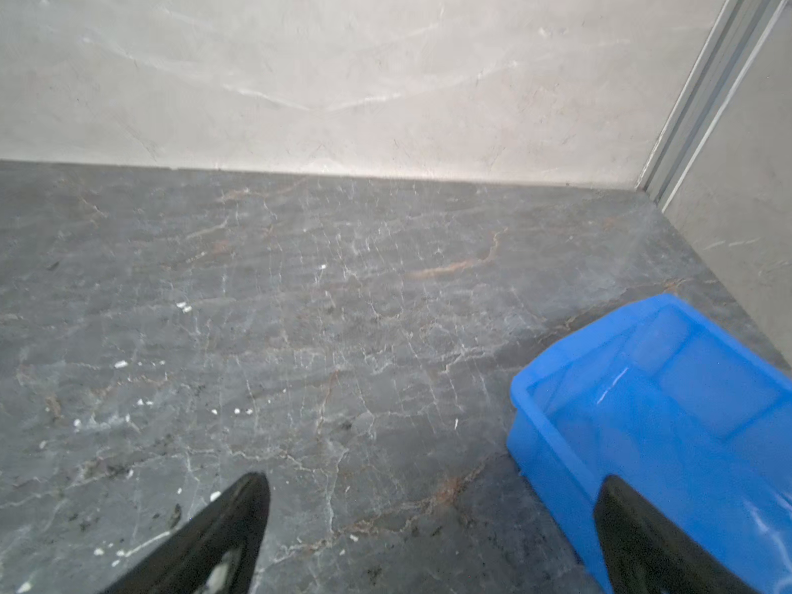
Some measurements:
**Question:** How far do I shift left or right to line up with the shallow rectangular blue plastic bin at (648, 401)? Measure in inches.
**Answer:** The left/right displacement of the shallow rectangular blue plastic bin at (648, 401) relative to the tool tip is 5.6 in to the right.

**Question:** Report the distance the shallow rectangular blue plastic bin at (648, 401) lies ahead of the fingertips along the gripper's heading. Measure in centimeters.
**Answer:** Looking down the gripper's axis, the fingertips are behind the shallow rectangular blue plastic bin at (648, 401) by 10.6 cm.

